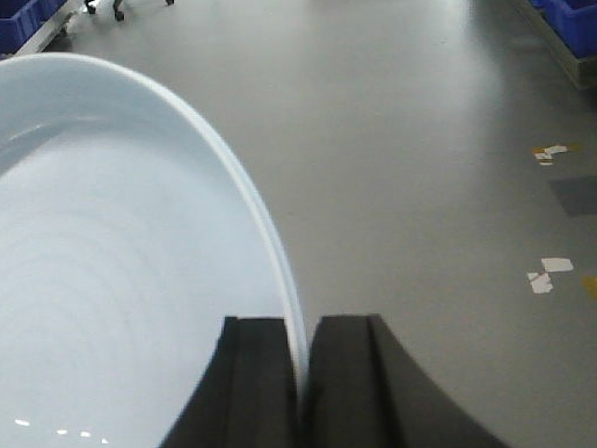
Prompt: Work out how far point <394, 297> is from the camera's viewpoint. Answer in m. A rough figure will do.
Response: around 1.46m

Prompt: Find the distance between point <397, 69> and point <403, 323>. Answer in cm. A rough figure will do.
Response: around 141cm

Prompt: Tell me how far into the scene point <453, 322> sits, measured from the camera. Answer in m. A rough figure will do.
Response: around 1.38m

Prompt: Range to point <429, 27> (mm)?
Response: around 2771mm

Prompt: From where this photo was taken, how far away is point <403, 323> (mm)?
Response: around 1398mm

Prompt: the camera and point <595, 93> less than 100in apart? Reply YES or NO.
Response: YES

